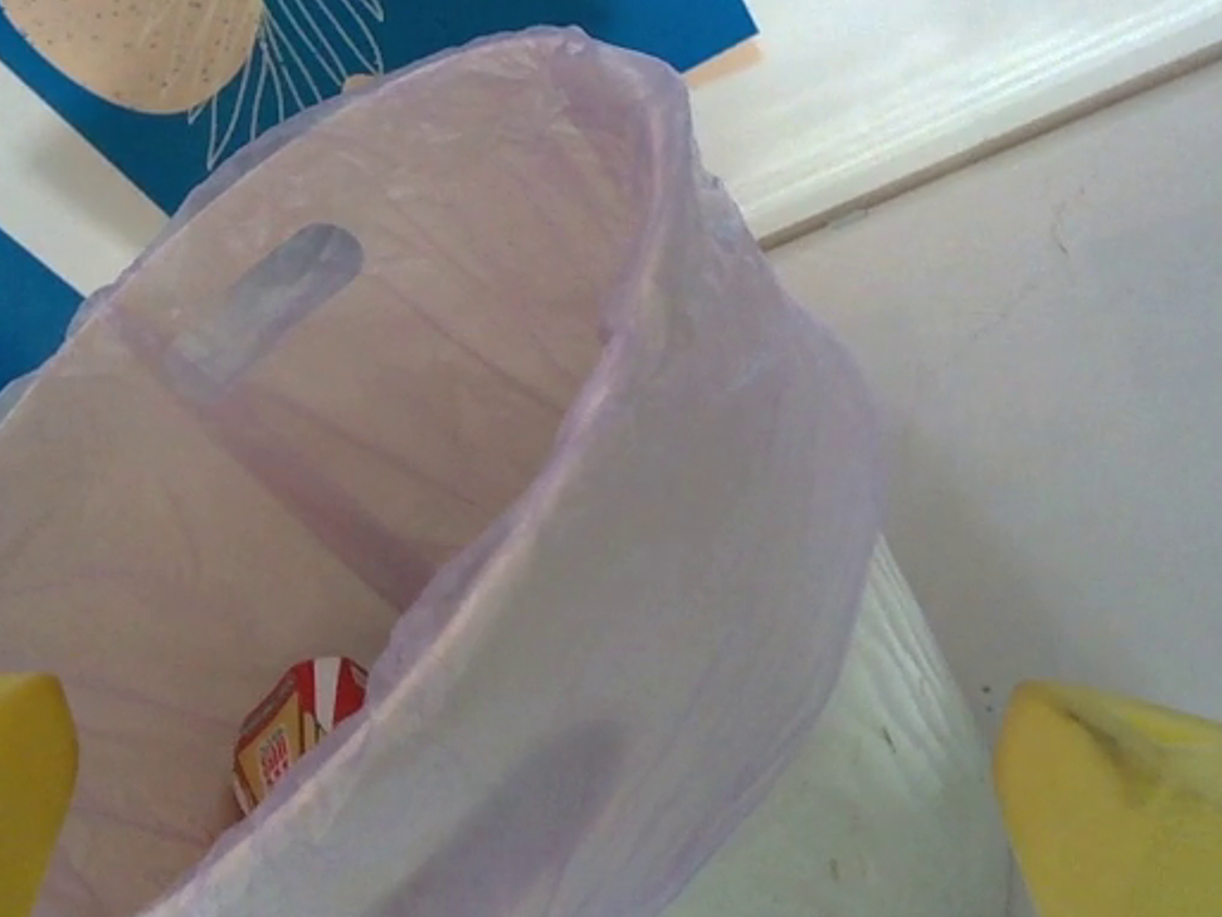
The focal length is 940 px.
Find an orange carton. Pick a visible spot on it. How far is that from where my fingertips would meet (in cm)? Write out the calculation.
Where the fingertips would meet: pixel (535, 725), depth ≈ 9.4 cm
Orange carton: pixel (318, 694), depth ≈ 31.7 cm
Forward = object depth - fingertip depth = 31.7 - 9.4 = 22.3 cm
Right of the fingertips ≈ -7.1 cm
Down from the fingertips ≈ 7.0 cm
Total distance = √(forward² + right² + down²) = √(22.3² + (-7.1)² + 7.0²) = 24.4 cm
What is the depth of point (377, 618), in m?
0.404
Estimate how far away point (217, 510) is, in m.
0.360
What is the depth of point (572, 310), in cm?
34.2
